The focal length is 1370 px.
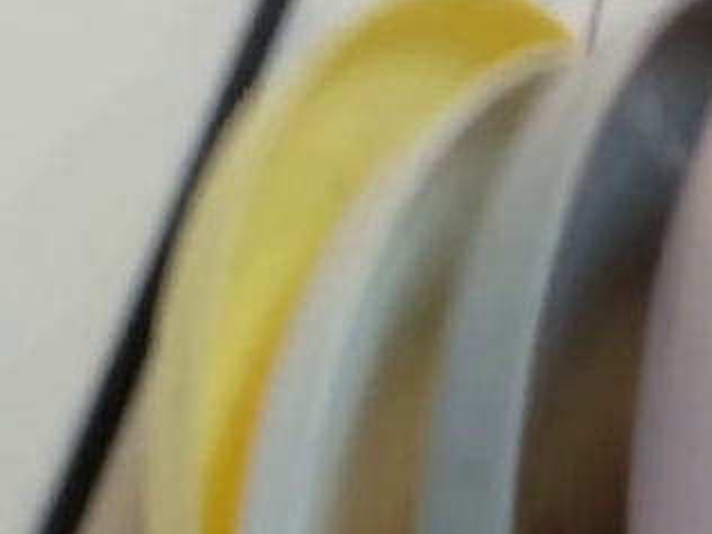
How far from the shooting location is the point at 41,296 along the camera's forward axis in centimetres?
36.2

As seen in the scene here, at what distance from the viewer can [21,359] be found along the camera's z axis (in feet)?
1.17

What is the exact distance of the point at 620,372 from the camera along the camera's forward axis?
8.16 inches

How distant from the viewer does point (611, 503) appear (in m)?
0.20

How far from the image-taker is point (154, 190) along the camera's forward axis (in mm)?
401

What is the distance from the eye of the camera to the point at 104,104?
1.262 ft

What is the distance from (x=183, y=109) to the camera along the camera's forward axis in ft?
1.36

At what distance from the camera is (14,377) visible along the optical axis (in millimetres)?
353

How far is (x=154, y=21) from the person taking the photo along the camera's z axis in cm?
40.3
